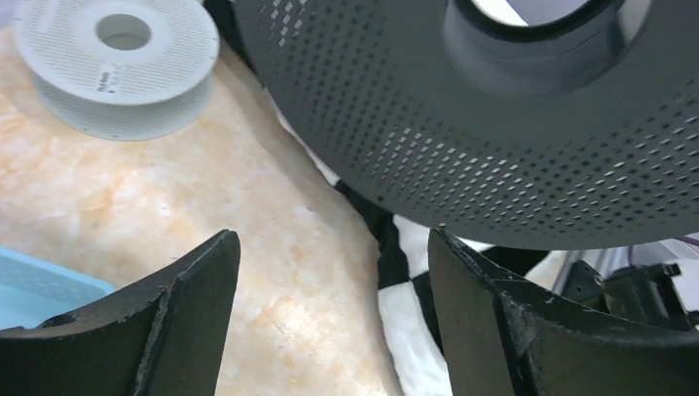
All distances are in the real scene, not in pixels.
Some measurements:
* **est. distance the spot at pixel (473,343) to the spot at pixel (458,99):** 7.7 cm
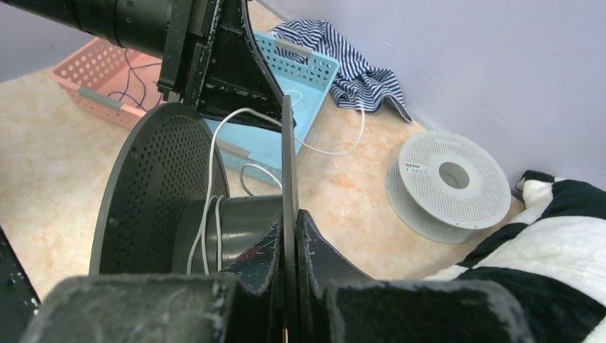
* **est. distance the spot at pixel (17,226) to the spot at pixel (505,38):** 81.8 cm
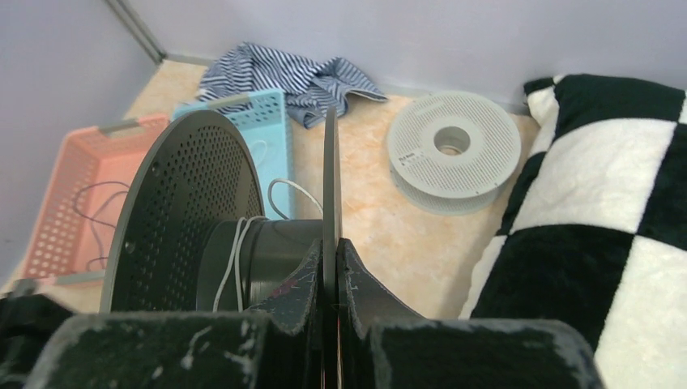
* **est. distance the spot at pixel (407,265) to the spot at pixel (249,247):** 40.1 cm
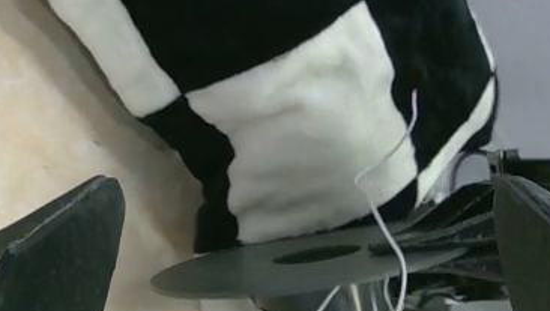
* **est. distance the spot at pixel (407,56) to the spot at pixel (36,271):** 39.7 cm
